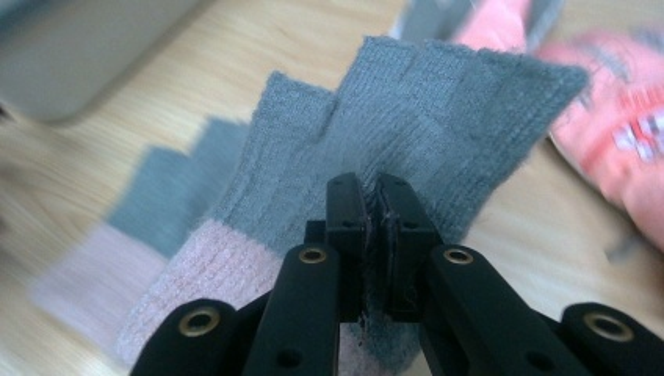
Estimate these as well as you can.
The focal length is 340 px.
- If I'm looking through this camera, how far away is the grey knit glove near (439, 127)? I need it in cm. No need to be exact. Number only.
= 12
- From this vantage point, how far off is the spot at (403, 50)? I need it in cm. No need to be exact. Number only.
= 14
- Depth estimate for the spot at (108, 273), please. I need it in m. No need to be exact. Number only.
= 0.21
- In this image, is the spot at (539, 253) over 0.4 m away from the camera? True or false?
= false
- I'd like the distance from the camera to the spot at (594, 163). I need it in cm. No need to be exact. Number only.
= 19
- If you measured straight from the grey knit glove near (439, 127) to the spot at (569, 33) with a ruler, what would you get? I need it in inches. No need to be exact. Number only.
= 10
